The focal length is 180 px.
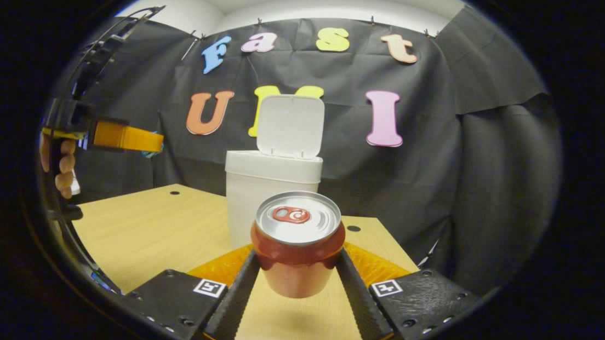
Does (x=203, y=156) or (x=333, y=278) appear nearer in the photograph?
(x=333, y=278)

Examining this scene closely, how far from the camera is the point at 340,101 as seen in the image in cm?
74.9

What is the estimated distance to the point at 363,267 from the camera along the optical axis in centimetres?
9.3

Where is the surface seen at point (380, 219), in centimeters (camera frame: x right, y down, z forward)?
(37.7, 27.3, 75.2)

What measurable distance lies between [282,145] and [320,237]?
0.433 metres

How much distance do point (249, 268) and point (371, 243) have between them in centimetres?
52.8

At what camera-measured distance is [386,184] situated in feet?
2.395

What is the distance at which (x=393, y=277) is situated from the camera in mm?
74

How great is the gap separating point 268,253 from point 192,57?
146.7cm

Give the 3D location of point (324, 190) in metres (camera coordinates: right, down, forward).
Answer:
(0.101, 0.104, 0.783)

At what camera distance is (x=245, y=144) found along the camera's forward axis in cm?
83.5

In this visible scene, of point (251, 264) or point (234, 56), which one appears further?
point (234, 56)

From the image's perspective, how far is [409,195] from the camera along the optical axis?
706 mm

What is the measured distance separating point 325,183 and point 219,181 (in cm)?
55.6

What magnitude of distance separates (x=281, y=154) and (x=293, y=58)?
27.35 inches

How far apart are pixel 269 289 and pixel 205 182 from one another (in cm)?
79.6

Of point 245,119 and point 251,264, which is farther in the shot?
point 245,119

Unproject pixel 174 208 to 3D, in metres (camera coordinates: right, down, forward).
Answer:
(-0.533, 0.184, 0.569)

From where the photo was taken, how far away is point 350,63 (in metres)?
0.727

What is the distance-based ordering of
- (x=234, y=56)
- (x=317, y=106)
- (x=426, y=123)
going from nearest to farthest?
1. (x=317, y=106)
2. (x=426, y=123)
3. (x=234, y=56)

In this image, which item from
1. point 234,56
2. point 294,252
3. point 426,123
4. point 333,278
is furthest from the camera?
point 234,56

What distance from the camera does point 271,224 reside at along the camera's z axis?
0.349ft

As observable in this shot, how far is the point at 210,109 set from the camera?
85.4 centimetres
